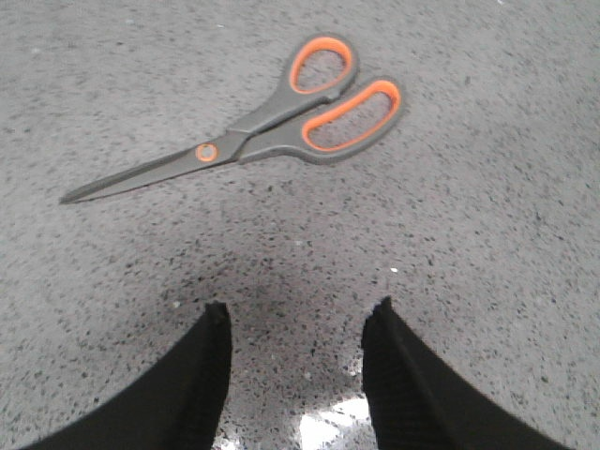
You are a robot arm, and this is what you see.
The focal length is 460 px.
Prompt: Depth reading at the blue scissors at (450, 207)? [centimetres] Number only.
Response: not visible

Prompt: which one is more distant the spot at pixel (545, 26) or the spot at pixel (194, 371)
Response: spot at pixel (545, 26)

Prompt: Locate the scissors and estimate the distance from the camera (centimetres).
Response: (280, 123), 27.2 centimeters

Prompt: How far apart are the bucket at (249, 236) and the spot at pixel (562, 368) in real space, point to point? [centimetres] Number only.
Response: no bucket in view

